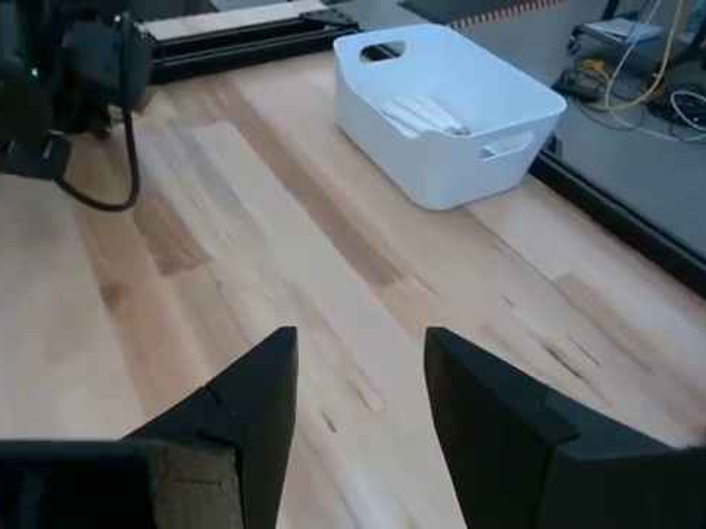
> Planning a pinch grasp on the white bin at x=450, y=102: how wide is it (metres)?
0.213m.
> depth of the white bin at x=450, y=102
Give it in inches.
20.7in.
